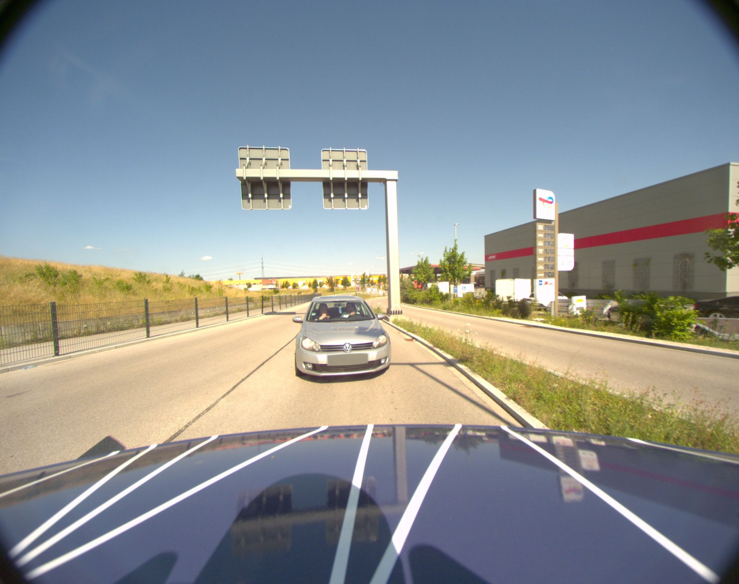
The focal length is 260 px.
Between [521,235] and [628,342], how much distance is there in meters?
29.9

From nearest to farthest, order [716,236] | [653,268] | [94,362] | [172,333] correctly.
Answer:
[94,362], [716,236], [172,333], [653,268]

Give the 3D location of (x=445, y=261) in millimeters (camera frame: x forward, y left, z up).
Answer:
(21285, -6137, 2713)

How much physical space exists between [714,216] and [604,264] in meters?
7.26

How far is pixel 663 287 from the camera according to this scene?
19.6 meters

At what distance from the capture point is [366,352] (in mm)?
4313

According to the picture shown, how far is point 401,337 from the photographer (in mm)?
9371

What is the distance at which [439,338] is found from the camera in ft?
23.4

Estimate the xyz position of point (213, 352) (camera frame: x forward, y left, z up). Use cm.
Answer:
(755, 458, -167)

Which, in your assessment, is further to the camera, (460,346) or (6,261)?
(6,261)

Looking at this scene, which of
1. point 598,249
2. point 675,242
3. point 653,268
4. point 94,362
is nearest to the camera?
point 94,362

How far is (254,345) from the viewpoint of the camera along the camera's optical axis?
8.43m

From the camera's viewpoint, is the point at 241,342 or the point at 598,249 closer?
the point at 241,342

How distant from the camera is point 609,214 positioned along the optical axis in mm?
23117

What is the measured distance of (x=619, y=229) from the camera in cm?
2238

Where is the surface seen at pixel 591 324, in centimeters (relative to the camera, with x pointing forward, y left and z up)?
(964, -819, -112)

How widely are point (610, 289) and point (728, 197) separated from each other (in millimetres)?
8930

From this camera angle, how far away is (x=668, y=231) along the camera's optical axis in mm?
19259

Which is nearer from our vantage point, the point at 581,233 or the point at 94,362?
the point at 94,362

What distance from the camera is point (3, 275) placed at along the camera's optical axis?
53.6 ft

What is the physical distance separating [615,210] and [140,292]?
41.1 m

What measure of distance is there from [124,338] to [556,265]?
64.0ft

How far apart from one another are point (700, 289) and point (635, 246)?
5.16m
